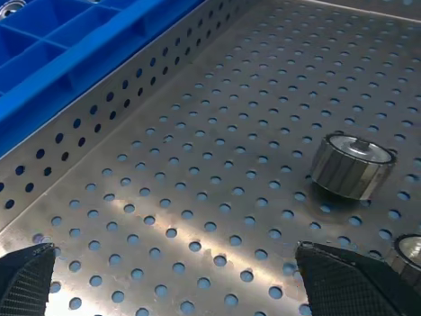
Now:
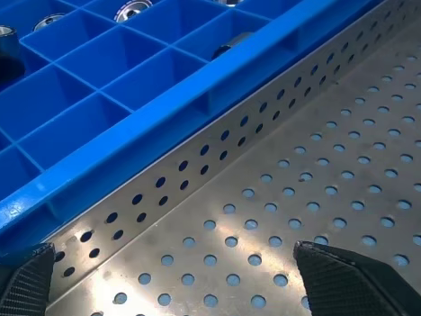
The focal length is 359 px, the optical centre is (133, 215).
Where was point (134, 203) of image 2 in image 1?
[18, 173]
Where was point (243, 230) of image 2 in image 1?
[119, 187]
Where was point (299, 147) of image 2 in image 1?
[163, 116]
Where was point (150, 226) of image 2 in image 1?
[41, 195]
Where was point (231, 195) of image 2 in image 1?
[109, 162]
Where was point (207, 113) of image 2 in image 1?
[72, 91]
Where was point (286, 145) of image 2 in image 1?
[153, 116]
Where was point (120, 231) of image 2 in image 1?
[11, 201]
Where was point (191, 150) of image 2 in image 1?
[63, 124]
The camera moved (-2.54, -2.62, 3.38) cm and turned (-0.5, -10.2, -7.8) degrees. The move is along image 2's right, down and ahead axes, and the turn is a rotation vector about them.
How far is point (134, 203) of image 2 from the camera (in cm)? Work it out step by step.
Match in image 1: (18, 173)
Lens distortion: small
Corrected for the turn = (18, 173) rotated by (0.5, 10.2, 7.8) degrees = (92, 161)
Disparity in x = 92 - 134 = -42 px
Pixels from centre = 92 - 133 = -41 px
Depth = (focal length * move right - pixels from centre * move ahead) / disparity = (359 * (-2.54) - (-41) * 3.38) / (-42) = (-911.86 - (-138.58)) / (-42) = -773.28 / (-42) = 18.4 cm
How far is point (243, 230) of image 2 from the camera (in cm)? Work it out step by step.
Match in image 1: (119, 187)
Lens distortion: small
Corrected for the turn = (119, 187) rotated by (0.5, 10.2, 7.8) degrees = (187, 186)
Disparity in x = 187 - 243 = -56 px
Pixels from centre = 187 - 133 = 54 px
Depth = (focal length * move right - pixels from centre * move ahead) / disparity = (359 * (-2.54) - 54 * 3.38) / (-56) = (-911.86 - 182.52) / (-56) = -1094.38 / (-56) = 19.5 cm
